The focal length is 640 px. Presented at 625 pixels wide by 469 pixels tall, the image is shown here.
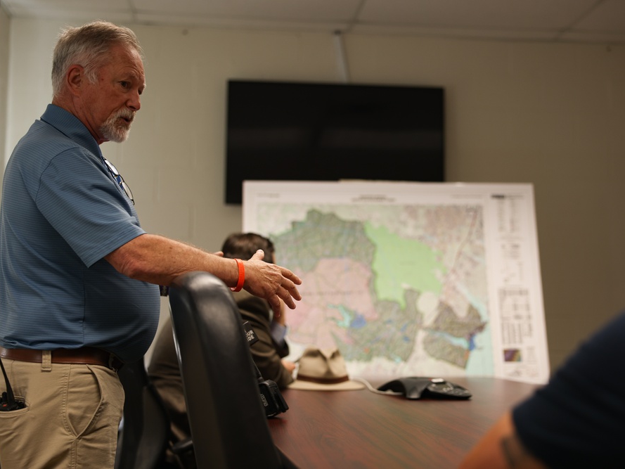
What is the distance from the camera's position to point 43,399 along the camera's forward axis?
4.43 feet

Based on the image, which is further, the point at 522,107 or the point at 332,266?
the point at 522,107

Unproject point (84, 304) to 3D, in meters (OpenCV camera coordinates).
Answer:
(-0.50, 0.15, 1.40)

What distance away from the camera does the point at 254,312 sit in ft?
7.63

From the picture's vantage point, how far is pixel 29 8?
367cm

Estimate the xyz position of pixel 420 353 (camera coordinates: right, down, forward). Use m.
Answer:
(0.53, 0.58, 3.16)

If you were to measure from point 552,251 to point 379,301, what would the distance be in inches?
56.6

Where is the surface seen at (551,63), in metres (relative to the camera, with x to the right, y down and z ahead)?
(1.55, -1.11, 4.17)

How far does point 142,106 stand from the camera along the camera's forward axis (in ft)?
12.5

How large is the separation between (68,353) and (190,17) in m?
2.86

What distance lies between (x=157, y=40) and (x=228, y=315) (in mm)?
3424

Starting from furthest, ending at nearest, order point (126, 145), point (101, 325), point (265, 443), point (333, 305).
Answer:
1. point (126, 145)
2. point (333, 305)
3. point (101, 325)
4. point (265, 443)

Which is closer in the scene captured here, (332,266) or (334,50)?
(332,266)

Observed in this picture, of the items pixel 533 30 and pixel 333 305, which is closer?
pixel 333 305

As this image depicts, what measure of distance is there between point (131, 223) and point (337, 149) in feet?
8.58

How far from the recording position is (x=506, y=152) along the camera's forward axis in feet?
13.4

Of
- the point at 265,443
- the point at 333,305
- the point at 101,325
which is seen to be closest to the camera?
the point at 265,443

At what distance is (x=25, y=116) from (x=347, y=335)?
2.22 m

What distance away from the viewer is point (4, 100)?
11.9ft

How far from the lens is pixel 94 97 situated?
158cm

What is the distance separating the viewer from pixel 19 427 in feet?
4.44

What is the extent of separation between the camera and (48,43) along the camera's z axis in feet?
12.3

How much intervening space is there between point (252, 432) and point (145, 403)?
1586 mm
